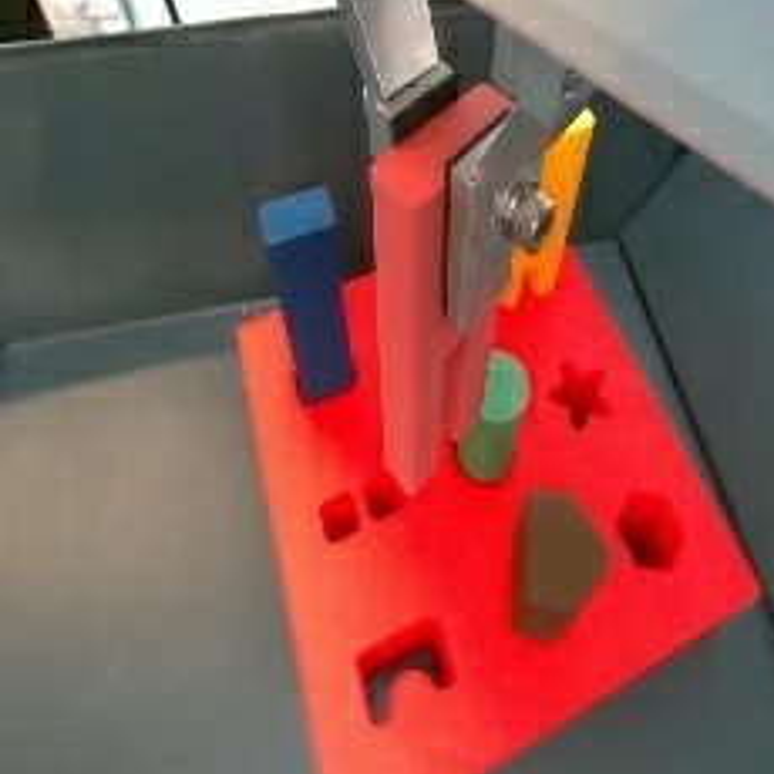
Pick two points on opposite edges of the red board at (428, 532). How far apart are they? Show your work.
True size ≈ 23.3 cm
Edges: (282, 562), (697, 479)
Size in pixels = √((697 − 282)² + (562 − 479)²) = 423 px
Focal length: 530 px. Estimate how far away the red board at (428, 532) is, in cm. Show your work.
Distance = focal length × true size / size in pixels = 530 × 23.3 / 423 = 29.2 cm
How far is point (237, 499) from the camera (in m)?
0.340
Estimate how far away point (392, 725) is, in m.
0.242
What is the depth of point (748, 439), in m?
0.338
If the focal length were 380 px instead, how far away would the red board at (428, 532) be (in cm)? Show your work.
Distance = focal length × true size / size in pixels = 380 × 23.3 / 423 = 20.9 cm
